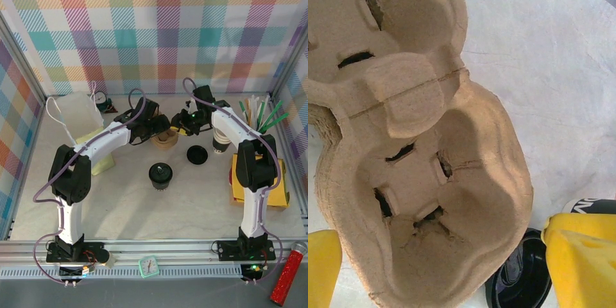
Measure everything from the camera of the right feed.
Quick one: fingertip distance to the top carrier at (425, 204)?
That's about 3.3 in.
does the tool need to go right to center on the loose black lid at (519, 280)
yes
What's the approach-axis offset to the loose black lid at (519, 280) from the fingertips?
Approximately 4.5 in.
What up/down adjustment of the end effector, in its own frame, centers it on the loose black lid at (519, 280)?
Shift 6.7 in down to line up.
